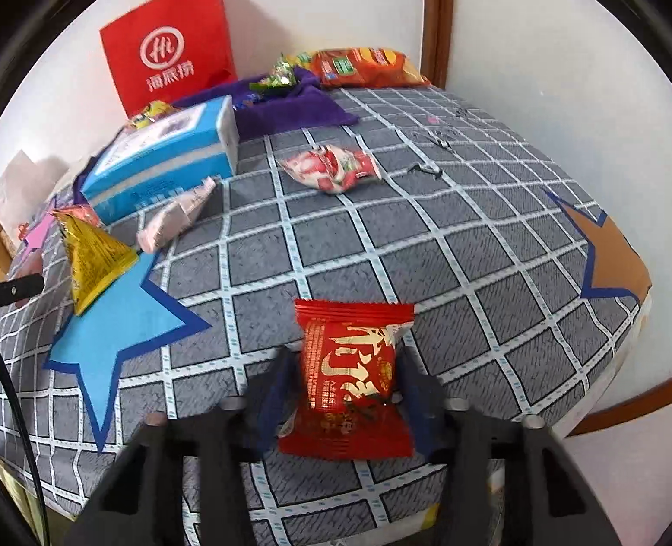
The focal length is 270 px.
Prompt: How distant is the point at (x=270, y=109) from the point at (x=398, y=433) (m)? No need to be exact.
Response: 0.30

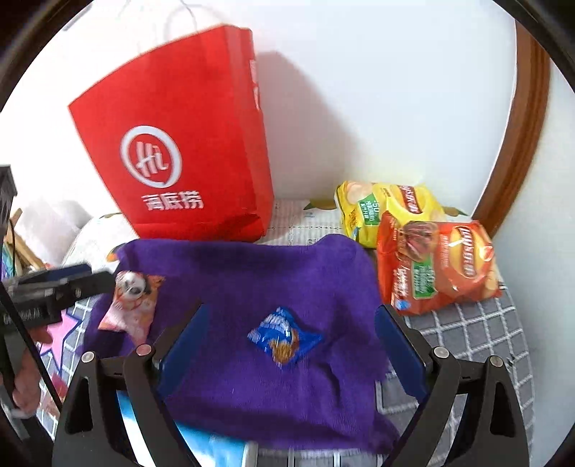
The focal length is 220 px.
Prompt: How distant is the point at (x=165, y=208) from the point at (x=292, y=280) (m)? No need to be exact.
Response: 0.19

